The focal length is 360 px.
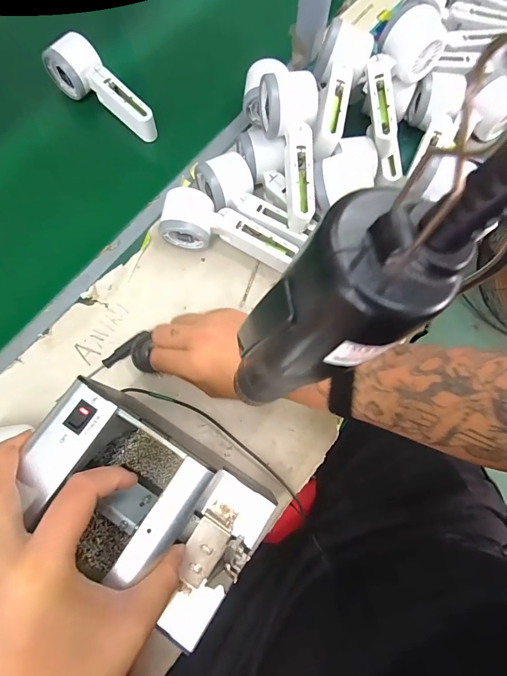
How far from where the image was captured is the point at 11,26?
599 mm

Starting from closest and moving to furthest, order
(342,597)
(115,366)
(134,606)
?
(134,606)
(342,597)
(115,366)

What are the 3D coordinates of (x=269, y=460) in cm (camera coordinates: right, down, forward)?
(1.7, 12.9, 38.1)

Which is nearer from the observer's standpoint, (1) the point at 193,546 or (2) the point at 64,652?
(2) the point at 64,652

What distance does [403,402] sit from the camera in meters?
0.280

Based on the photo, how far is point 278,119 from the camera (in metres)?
0.389

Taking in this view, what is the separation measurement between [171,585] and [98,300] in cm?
30.7

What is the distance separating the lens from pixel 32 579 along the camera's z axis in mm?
177

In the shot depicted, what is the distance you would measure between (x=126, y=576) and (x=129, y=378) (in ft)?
0.704

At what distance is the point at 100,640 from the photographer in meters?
0.184

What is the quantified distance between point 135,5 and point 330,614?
39.79 inches

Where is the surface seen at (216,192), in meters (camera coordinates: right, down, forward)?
(-0.042, -0.168, 0.418)

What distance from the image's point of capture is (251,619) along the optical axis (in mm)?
404

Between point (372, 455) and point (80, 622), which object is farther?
point (372, 455)

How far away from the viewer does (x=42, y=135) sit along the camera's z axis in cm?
70.7

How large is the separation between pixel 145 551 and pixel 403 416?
0.208 metres

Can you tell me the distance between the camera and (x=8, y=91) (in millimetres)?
638

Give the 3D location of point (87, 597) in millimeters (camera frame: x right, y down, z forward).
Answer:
(-87, 136, 189)

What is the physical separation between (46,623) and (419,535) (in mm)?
341

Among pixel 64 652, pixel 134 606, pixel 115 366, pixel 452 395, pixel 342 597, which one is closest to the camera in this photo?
pixel 64 652

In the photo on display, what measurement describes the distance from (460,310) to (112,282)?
49.64 inches

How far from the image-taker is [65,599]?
7.12 inches
